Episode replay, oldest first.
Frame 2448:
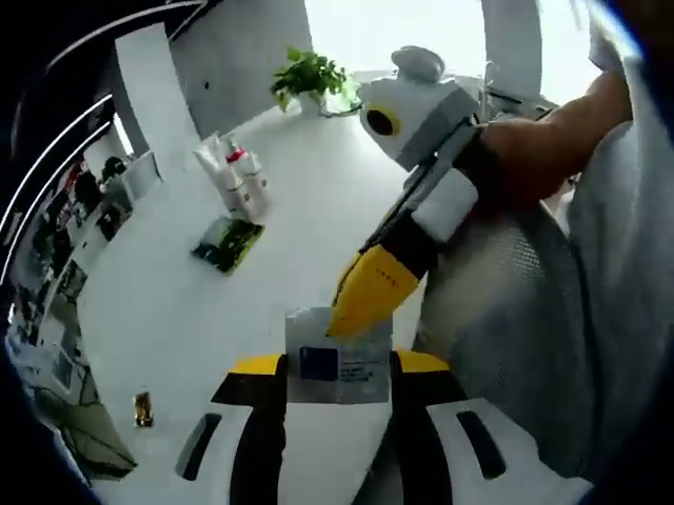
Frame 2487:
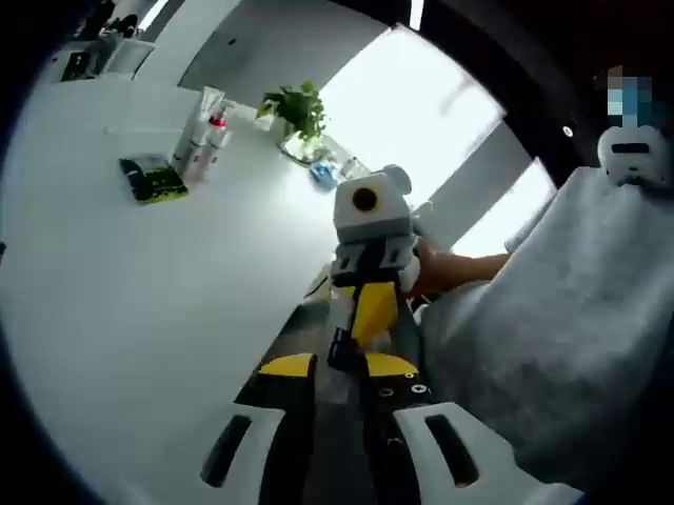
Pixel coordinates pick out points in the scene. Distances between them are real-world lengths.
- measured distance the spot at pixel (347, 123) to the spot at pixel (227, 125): 1880 mm
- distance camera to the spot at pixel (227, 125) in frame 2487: 723 mm
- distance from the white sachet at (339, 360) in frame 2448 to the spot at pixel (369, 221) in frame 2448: 281 mm
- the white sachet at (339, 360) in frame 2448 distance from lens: 112 mm
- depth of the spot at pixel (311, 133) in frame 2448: 715 mm
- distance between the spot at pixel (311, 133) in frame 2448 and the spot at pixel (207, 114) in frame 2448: 2881 mm
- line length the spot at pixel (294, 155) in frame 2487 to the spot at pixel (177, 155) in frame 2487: 742 mm
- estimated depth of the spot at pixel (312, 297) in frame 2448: 290 mm
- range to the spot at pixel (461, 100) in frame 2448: 104 mm
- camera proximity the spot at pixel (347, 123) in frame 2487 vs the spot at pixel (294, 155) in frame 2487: The spot at pixel (294, 155) in frame 2487
